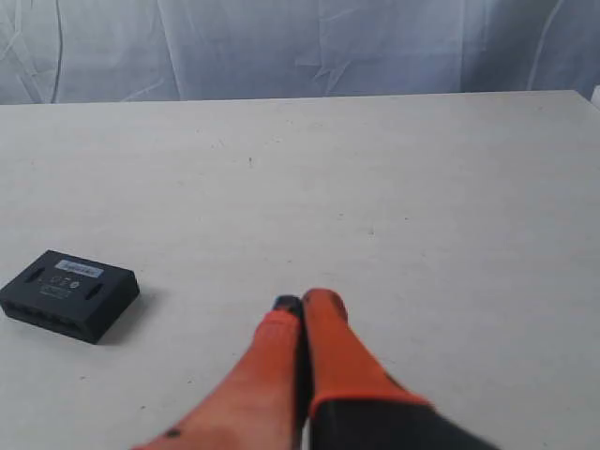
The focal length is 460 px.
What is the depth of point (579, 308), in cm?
33.2
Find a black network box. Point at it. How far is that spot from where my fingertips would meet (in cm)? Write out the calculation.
Where the fingertips would meet: pixel (305, 335), depth ≈ 12.0 cm
Black network box: pixel (71, 295), depth ≈ 33.0 cm
Forward = object depth − fingertip depth = 33.0 − 12.0 = 21.0 cm
Right of the fingertips ≈ -16.2 cm
Down from the fingertips ≈ 3.0 cm
Total distance = √(forward² + right² + down²) = √(21.0² + (-16.2)² + 3.0²) = 26.7 cm
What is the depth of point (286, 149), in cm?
53.8
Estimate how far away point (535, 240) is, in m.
0.393
